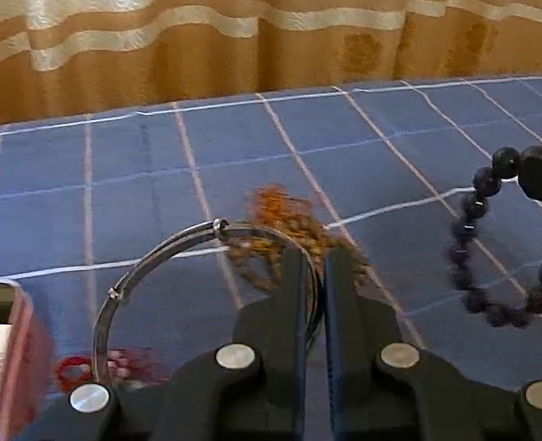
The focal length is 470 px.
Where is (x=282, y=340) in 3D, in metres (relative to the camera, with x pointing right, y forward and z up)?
(0.002, 0.091, -0.024)

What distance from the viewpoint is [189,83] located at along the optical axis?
835 mm

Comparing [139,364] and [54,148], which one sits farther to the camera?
[54,148]

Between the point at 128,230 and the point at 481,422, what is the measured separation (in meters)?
0.29

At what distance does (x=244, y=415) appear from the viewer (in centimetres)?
7.6

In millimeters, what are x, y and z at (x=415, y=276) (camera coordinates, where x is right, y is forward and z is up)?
(96, 306, -40)

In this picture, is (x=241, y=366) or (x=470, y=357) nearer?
(x=241, y=366)

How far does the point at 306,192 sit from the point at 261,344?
285mm

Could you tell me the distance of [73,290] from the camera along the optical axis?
28.5cm

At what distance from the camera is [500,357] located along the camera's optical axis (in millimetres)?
253

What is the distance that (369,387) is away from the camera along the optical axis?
80 mm

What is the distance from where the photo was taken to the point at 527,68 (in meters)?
1.05

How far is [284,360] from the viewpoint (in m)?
0.09

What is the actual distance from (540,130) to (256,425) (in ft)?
1.67

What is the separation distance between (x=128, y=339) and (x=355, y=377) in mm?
210

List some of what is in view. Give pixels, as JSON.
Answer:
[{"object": "dark bead bracelet", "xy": [509, 250]}, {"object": "thin wire bangle", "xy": [152, 273]}]

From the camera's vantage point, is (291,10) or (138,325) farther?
(291,10)

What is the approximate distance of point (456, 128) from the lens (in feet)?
1.49
